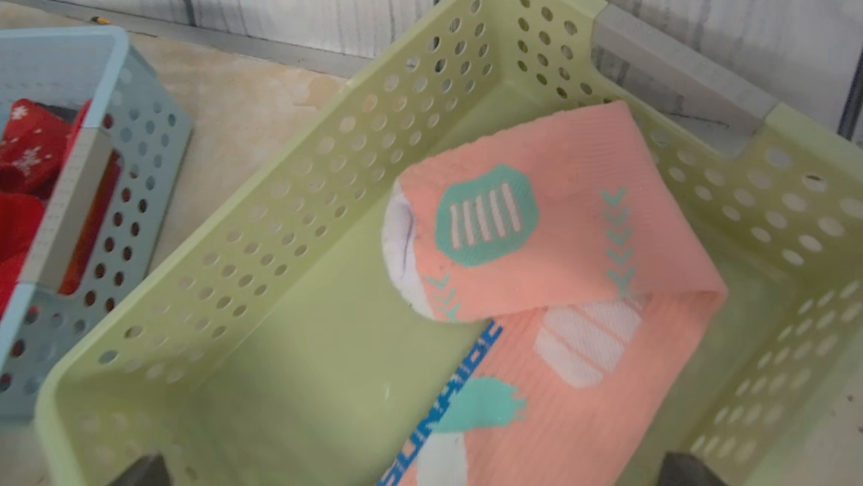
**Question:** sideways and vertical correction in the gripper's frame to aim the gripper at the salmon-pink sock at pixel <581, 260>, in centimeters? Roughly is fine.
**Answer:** Right: 7 cm and down: 4 cm

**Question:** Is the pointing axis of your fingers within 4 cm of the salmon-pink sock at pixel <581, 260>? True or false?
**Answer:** False

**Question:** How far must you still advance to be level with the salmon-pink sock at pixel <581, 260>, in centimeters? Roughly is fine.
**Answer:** 12 cm

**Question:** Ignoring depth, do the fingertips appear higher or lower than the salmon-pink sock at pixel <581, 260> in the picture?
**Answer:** Lower

